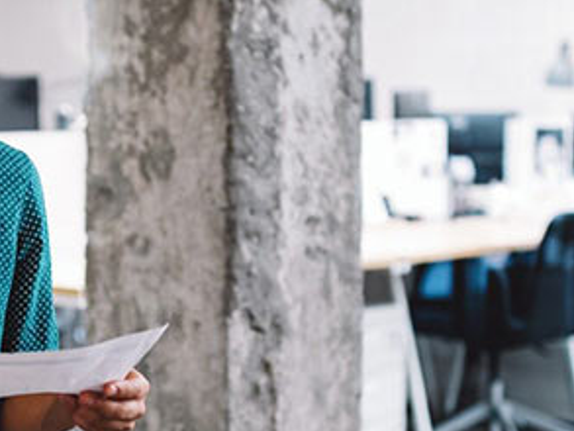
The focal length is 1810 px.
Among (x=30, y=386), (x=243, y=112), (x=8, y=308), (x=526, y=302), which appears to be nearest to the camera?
(x=30, y=386)

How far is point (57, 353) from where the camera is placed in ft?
4.93

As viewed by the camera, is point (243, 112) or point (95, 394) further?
point (243, 112)

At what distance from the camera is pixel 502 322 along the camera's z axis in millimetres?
5771

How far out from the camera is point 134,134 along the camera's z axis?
3.42 metres

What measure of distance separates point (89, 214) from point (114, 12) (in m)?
0.39

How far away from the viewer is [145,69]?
11.2ft

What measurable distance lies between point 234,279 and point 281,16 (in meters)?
0.51

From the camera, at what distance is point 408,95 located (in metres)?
4.75

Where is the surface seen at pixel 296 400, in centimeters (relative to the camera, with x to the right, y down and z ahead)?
(2, 36, 355)

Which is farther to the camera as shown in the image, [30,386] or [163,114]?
[163,114]

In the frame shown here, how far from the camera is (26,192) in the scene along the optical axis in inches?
74.2

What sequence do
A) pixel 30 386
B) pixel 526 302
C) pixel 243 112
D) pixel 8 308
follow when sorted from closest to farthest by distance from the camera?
pixel 30 386, pixel 8 308, pixel 243 112, pixel 526 302

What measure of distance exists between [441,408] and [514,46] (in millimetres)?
1764

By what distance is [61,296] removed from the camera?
368cm

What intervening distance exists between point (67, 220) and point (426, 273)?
2553mm

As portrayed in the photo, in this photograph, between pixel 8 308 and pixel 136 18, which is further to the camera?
pixel 136 18

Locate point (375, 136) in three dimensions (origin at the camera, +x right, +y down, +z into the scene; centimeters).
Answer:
(22, -20, 462)

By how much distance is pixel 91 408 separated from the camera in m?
1.69

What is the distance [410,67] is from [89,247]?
1.47 m

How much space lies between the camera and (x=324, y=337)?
11.9ft

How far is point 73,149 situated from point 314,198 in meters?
0.50

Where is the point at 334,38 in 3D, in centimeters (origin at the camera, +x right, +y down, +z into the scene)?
(9, -35, 358)
